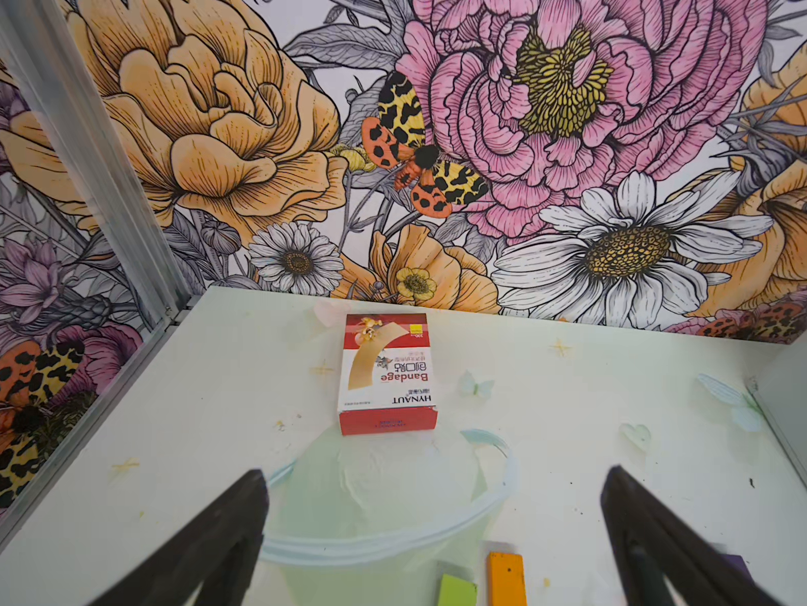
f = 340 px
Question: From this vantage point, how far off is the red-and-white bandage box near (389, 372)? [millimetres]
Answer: About 381mm

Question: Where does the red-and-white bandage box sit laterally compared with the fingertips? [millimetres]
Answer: Left 55mm

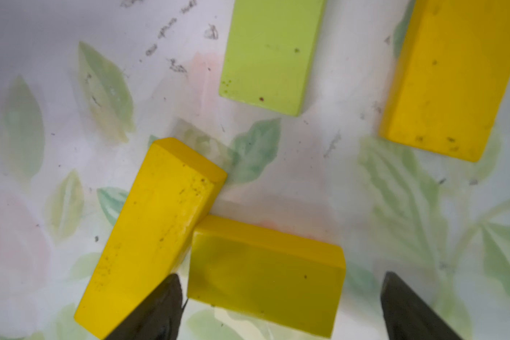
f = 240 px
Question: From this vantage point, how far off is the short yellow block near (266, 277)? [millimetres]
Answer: About 95mm

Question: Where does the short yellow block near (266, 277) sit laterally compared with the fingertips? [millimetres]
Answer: Left 6mm

